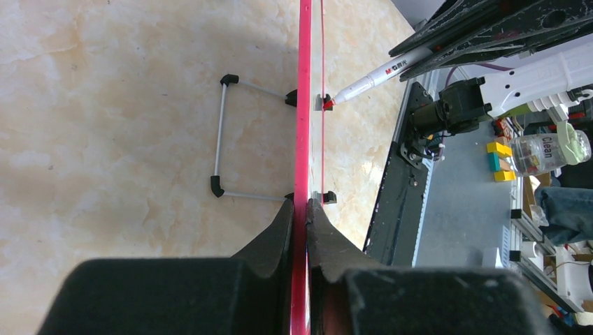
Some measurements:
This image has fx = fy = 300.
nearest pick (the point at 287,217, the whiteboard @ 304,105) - the point at 287,217
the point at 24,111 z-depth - 26.4 cm
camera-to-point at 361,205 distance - 50.1 cm
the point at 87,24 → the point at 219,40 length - 14.5 cm
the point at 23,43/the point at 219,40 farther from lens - the point at 219,40
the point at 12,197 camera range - 25.0 cm
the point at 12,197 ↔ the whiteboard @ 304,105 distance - 27.3 cm
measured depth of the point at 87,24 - 30.7 cm
